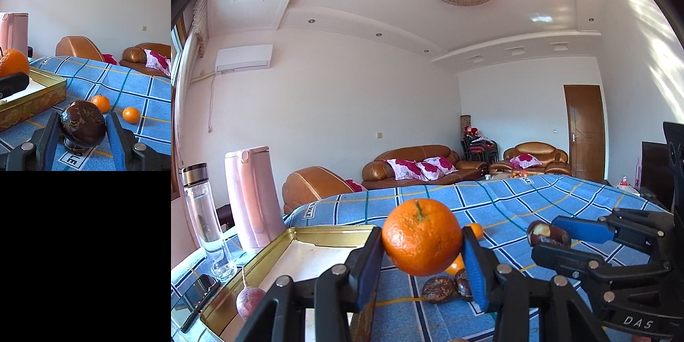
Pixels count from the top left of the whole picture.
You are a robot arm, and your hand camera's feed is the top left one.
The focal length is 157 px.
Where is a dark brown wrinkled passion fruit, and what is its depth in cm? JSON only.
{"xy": [83, 125], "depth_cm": 10.4}
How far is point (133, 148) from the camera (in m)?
0.075
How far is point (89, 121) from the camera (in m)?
0.108
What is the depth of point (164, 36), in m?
2.895
